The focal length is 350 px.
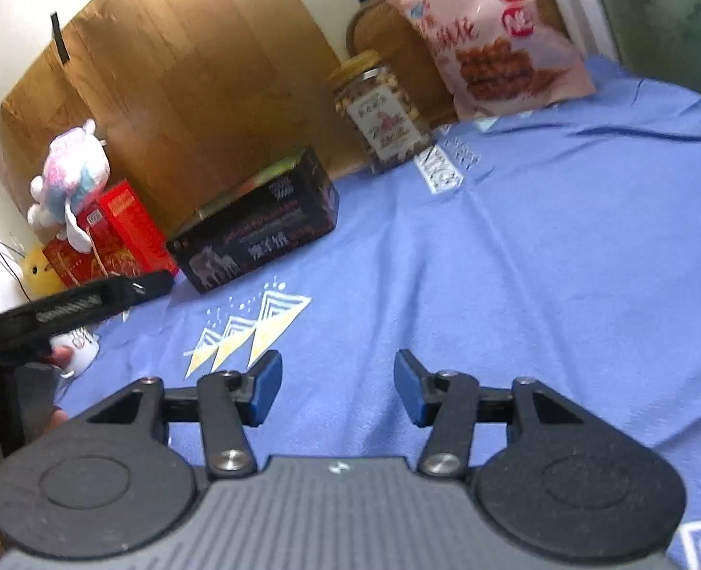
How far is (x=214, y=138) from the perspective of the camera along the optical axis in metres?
0.52

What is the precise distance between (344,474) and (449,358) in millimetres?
145

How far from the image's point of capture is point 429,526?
4.2 centimetres

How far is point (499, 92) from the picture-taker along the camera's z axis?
1.250ft

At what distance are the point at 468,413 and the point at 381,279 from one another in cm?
19.6

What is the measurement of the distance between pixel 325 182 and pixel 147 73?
37.2cm

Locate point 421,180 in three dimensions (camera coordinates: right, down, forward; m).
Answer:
(0.076, -0.109, 0.361)

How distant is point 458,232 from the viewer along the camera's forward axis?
26.2 centimetres

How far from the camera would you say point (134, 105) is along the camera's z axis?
0.47 metres

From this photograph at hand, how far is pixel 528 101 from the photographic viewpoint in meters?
0.36

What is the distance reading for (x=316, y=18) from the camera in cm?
42.7

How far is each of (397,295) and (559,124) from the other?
10.53 inches

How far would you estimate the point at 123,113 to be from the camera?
0.48m

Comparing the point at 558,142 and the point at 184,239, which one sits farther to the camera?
the point at 184,239

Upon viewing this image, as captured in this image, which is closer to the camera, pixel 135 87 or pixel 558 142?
pixel 558 142

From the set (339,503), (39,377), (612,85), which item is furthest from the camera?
(612,85)

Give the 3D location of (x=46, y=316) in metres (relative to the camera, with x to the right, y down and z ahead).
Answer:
(-0.135, 0.015, 0.116)

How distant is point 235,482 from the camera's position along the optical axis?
0.05 meters

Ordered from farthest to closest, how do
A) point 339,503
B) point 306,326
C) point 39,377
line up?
point 306,326 → point 39,377 → point 339,503

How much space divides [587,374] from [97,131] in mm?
749

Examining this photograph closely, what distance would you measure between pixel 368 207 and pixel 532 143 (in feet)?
0.64

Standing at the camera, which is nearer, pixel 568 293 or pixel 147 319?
pixel 568 293

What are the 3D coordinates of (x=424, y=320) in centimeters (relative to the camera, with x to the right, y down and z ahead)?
(4.5, 2.2, 21.7)
